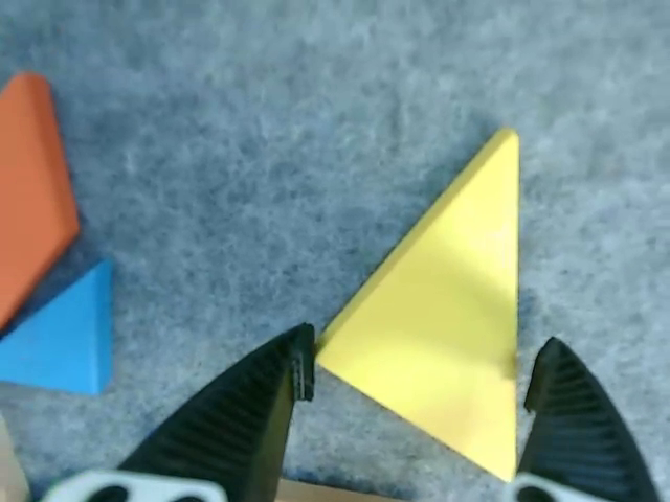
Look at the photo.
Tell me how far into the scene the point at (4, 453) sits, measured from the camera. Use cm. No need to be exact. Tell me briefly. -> I'd estimate 13cm.
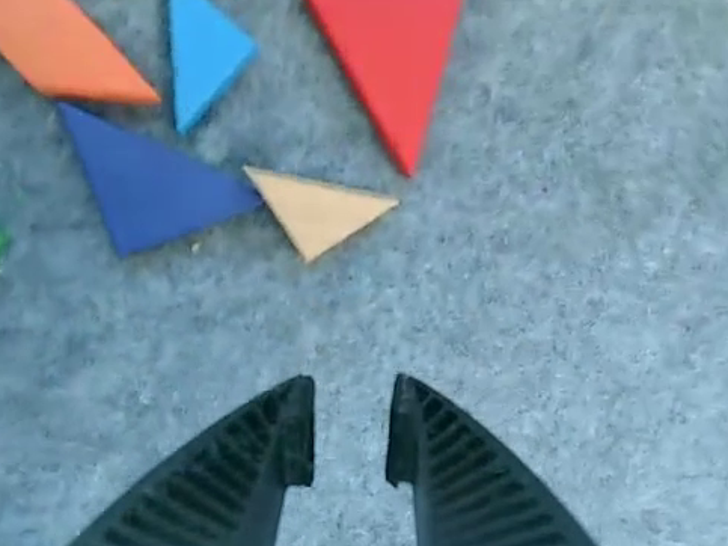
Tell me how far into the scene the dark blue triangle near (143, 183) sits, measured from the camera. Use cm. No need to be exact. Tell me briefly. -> I'd estimate 20cm.
